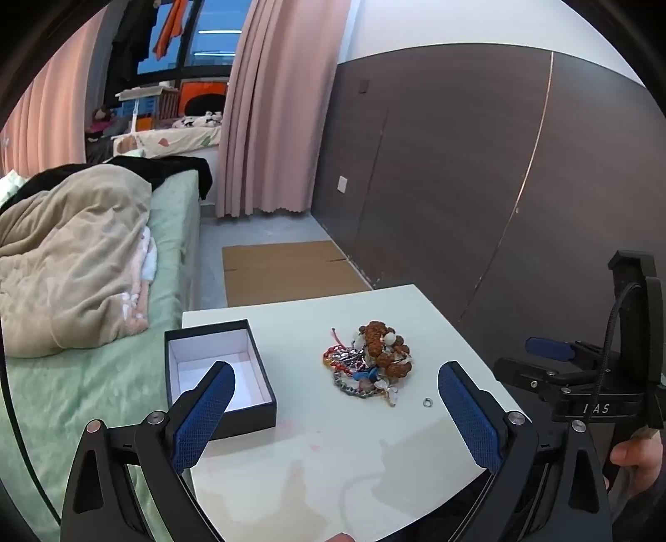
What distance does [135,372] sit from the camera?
247 millimetres

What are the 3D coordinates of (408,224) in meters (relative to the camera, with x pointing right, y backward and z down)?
(0.297, -0.990, -0.263)

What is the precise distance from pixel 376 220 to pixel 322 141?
34.51 inches

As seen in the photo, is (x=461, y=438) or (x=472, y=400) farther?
(x=461, y=438)

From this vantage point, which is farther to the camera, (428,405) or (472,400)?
(428,405)

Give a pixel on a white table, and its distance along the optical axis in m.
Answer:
(325, 450), 0.235 m

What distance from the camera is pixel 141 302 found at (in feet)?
1.091

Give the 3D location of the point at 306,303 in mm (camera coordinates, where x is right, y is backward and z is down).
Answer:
(-46, -424, 22)

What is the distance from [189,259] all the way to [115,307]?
424 mm

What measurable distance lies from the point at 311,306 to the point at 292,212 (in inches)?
63.77

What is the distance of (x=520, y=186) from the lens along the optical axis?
53.2 centimetres

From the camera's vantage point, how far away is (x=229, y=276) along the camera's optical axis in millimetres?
1147

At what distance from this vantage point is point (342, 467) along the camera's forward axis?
8.74 inches

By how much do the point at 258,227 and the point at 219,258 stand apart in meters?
0.450

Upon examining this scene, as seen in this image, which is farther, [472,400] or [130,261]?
[130,261]

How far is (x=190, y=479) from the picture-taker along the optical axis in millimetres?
178

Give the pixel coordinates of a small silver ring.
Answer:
(428, 402)

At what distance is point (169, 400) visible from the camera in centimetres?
18.8

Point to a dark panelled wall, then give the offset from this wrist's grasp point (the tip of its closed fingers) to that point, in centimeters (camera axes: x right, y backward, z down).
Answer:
(479, 175), offset (45.1, -52.1, -39.1)

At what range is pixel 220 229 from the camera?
1.502 meters
